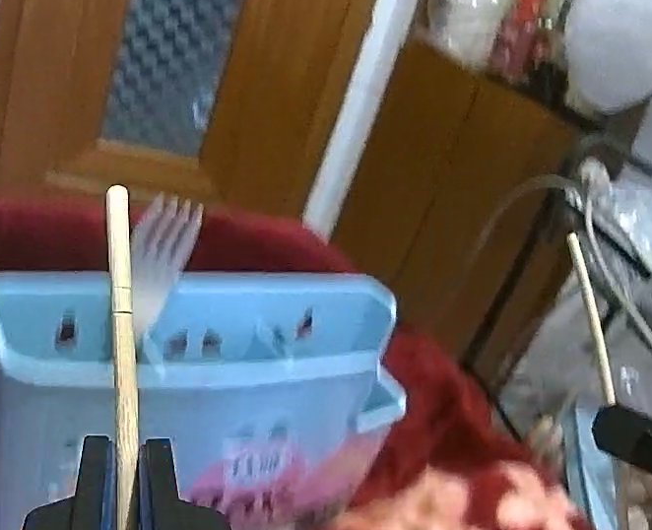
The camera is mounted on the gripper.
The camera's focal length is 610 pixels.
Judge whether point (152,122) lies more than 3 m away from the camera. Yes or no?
No.

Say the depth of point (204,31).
That's 1.33 m.

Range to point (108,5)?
That's 1.21 m.

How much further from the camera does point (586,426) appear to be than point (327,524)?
Approximately 0.29 m.

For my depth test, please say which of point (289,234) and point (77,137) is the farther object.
Point (77,137), by depth.

